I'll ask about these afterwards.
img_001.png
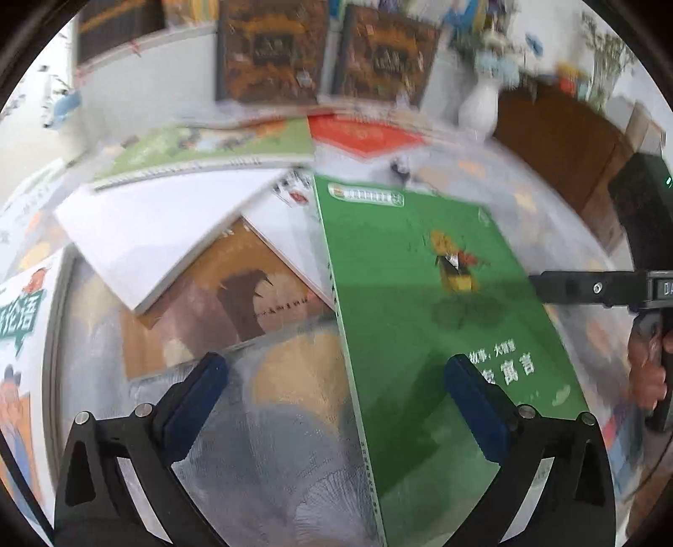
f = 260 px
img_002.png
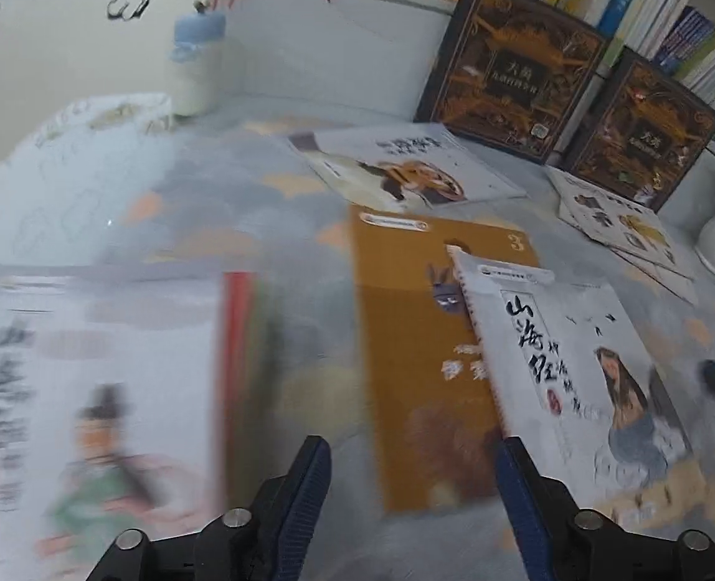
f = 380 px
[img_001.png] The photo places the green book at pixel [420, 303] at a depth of 12.7 cm.
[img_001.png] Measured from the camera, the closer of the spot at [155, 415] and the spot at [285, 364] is the spot at [155, 415].
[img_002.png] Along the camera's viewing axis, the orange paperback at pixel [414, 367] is 21.5 cm out.
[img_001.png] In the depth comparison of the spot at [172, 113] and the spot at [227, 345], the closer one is the spot at [227, 345].
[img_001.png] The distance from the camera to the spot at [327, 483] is 7.8 cm.
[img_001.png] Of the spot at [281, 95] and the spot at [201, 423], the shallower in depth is the spot at [201, 423].
